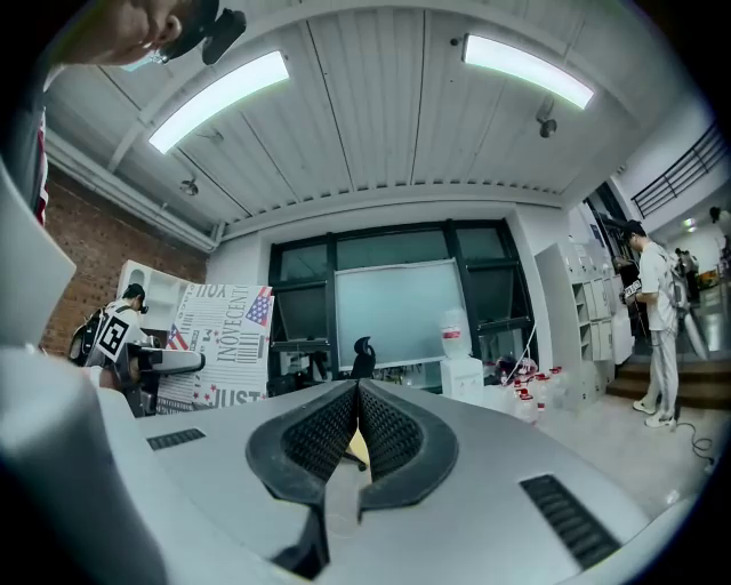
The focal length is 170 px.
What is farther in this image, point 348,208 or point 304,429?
point 348,208

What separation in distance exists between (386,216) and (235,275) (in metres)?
2.222

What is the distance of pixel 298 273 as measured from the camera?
96.98 inches

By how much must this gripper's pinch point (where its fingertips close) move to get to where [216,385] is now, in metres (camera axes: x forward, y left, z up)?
(0.079, 0.198, -0.072)

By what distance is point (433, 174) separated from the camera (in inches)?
68.60

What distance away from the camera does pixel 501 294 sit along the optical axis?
200.2 cm

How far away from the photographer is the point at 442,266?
6.953 ft

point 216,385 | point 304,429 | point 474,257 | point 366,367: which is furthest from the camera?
point 474,257

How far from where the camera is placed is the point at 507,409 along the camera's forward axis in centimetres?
125.1

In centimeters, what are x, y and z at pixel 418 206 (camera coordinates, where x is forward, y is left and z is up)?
(194.9, -70.1, 111.9)

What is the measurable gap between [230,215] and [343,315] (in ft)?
7.386

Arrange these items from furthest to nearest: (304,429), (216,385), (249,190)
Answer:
(249,190) → (216,385) → (304,429)

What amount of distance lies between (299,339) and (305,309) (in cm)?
45.1

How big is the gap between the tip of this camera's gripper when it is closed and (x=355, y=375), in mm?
1575

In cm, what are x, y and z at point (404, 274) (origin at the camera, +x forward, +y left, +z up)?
(215.9, -54.6, 27.8)

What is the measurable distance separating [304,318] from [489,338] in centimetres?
252.4

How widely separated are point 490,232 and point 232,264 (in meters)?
3.910

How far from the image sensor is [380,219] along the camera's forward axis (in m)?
2.163

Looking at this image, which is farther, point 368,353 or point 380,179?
point 380,179

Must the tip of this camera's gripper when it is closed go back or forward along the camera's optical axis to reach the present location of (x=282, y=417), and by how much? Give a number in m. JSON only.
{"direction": "back", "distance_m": 0.035}

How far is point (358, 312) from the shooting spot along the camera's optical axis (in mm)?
2138

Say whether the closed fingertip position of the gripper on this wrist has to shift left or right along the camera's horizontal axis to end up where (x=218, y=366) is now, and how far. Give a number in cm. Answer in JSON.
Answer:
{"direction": "left", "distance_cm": 19.7}

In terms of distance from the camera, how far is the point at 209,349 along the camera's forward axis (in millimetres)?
200

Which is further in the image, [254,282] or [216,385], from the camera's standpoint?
[254,282]

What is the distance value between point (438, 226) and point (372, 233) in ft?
3.060

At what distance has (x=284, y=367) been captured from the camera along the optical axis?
2.226 m

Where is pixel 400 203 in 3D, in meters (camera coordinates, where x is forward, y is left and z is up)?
(1.978, -0.476, 1.151)
